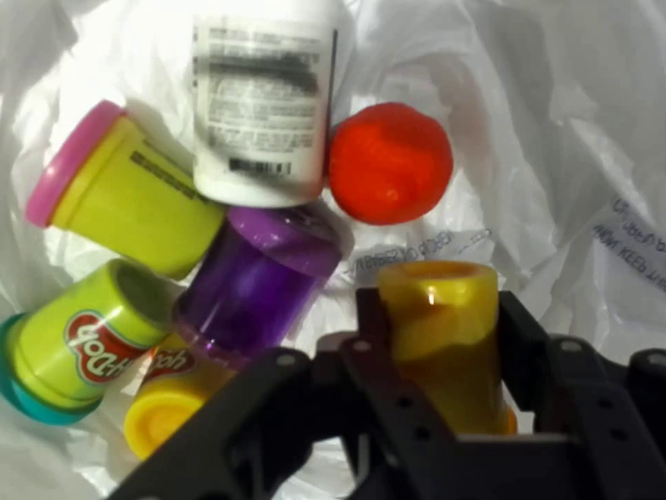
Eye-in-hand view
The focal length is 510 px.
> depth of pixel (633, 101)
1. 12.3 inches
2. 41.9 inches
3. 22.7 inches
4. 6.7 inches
4
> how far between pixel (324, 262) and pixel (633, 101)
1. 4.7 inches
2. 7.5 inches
1
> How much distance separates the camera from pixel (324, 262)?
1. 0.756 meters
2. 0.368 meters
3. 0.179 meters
3
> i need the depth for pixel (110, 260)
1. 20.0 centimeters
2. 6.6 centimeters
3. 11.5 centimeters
1
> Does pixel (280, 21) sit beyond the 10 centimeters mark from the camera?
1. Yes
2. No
1
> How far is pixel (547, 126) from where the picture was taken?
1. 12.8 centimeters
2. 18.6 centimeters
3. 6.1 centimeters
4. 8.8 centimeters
2
